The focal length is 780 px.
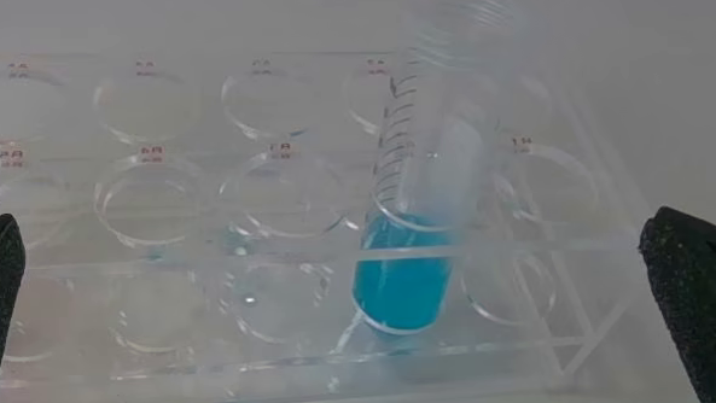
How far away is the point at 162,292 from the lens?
264 mm

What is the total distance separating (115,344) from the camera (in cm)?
24.8

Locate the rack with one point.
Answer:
(185, 367)

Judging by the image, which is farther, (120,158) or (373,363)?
(120,158)

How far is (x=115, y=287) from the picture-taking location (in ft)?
0.85

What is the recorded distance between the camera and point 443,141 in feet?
0.68

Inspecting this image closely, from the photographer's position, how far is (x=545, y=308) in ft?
0.97

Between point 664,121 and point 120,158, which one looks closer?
point 120,158

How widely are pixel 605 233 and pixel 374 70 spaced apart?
126mm

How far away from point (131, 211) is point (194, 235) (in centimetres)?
2.7

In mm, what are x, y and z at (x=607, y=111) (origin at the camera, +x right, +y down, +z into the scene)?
(116, -41, 385)

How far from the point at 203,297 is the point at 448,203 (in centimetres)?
9.8

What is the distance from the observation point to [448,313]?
285mm

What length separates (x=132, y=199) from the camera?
11.44 inches

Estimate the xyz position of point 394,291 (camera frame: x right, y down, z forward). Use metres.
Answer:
(0.010, 0.027, 0.230)

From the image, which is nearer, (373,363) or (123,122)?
(373,363)

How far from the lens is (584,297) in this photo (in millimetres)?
307

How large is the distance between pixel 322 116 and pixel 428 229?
0.450ft
